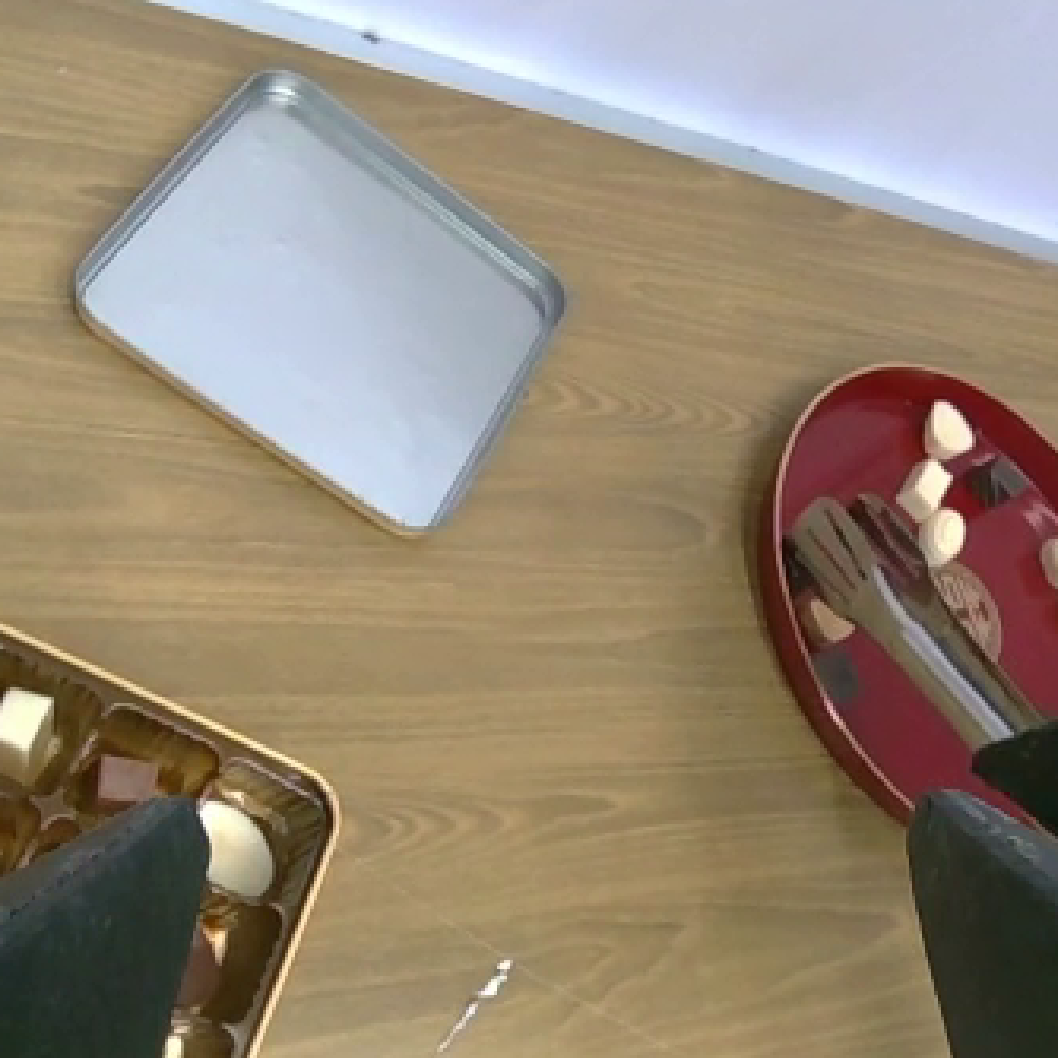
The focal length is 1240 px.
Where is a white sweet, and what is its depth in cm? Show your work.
Position in the image: (23, 726)
Edges: (0, 774), (40, 694)
Size in the image = √((40 - 0)² + (774 - 694)²) = 89 px
Physical size ≈ 2.9 cm
Distance from the camera = focal length · physical size / size in the image = 1240 · 2.9 / 89 = 40.4 cm
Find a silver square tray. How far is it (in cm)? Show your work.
Position in the image: (296, 277)
Edges: (158, 176), (509, 419)
Size in the image = √((509 - 158)² + (419 - 176)²) = 427 px
Physical size ≈ 19.1 cm
Distance from the camera = focal length · physical size / size in the image = 1240 · 19.1 / 427 = 55.5 cm
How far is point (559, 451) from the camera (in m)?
0.617
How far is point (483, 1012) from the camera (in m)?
0.502
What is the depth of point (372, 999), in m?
0.481
